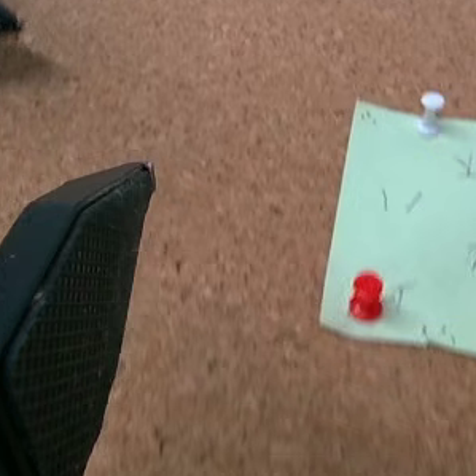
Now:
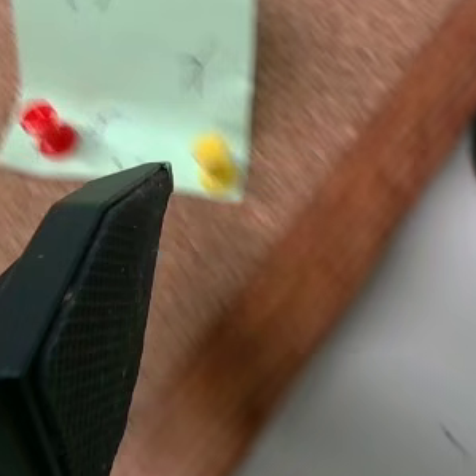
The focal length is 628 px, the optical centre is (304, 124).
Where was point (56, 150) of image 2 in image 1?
[368, 316]
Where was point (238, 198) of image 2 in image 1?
out of view
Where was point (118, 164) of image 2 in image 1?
[421, 328]
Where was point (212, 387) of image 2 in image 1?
out of view
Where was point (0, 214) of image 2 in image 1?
[328, 370]
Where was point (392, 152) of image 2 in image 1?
out of view
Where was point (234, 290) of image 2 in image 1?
out of view
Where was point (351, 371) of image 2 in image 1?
out of view
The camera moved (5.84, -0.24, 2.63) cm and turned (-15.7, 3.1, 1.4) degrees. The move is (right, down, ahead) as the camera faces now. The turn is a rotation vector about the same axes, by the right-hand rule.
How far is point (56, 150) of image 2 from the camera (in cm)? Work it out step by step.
In image 1: (368, 316)
Lens distortion: small
Without the rotation = (368, 316) rotated by (15.7, -3.1, -1.4) degrees = (334, 137)
Disparity in x = 334 − 56 = 278 px
Pixels from centre = 334 − 304 = 30 px
Depth = (focal length × move right − pixels from centre × move ahead) / disparity = (628 × 5.84 − 30 × 2.63) / 278 = (3667.52 − 78.9) / 278 = 3588.62 / 278 = 12.9 cm
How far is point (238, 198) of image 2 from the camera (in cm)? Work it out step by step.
In image 1: out of view, so can't triangulate
Depth ≈ 12.7 cm
